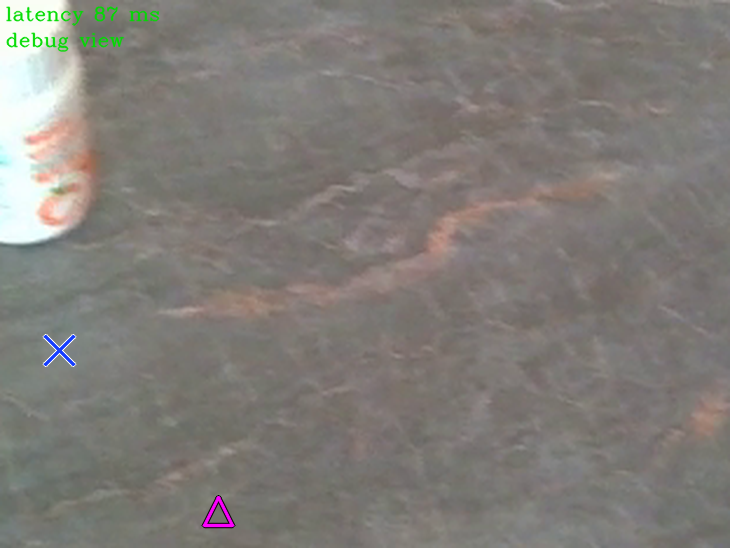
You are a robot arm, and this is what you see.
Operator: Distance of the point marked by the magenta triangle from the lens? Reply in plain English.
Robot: 26.8 centimeters.
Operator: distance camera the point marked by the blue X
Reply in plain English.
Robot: Its depth is about 28.6 centimeters.
